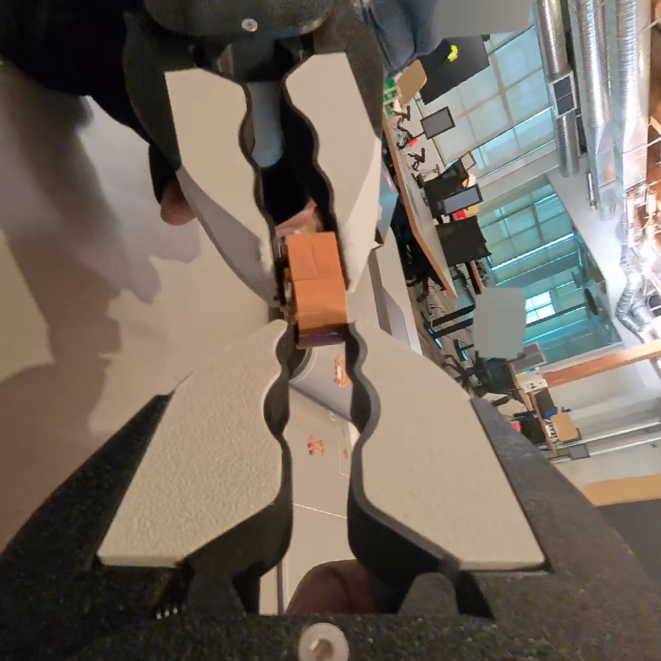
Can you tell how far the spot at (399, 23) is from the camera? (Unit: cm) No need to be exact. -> 187 cm
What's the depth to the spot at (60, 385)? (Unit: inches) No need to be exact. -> 7 in
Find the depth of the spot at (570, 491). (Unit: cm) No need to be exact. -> 7 cm
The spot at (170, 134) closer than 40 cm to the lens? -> Yes
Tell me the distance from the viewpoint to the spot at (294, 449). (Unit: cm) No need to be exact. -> 31 cm
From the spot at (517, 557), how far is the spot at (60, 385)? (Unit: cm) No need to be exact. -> 19 cm
